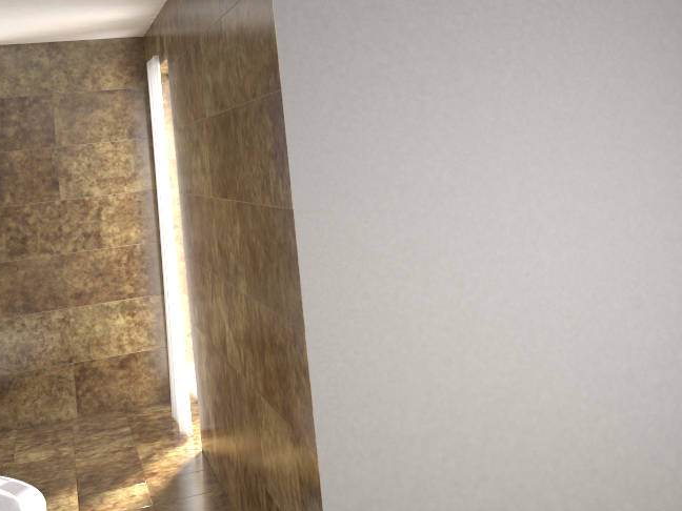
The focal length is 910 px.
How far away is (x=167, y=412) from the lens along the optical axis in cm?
623

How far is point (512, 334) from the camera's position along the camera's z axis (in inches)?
117

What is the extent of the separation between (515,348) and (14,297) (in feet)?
13.6

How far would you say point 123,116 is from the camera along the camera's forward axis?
6.25 m

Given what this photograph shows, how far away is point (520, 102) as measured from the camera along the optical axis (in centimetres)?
292

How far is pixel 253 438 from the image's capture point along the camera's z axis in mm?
3798

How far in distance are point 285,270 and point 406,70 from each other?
0.73m

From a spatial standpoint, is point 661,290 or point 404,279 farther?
point 661,290

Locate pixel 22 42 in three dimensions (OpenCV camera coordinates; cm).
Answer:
(-213, -141, 596)

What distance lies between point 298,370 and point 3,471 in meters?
2.74

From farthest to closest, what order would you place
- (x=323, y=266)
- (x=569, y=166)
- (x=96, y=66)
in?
(x=96, y=66), (x=569, y=166), (x=323, y=266)

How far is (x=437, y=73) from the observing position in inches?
111

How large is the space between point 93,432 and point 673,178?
413 cm

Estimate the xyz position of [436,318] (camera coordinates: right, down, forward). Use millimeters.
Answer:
(294, 185, 2887)

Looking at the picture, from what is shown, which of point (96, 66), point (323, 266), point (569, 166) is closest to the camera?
point (323, 266)

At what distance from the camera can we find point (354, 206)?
9.12ft

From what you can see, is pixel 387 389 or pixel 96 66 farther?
pixel 96 66

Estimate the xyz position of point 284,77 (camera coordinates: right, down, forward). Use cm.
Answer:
(-17, -53, 268)

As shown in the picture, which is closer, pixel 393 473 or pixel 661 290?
pixel 393 473

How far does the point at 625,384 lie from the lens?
3108mm

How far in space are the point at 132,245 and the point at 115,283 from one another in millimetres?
270

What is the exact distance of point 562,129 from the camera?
297 cm

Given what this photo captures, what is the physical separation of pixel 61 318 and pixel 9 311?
1.07ft
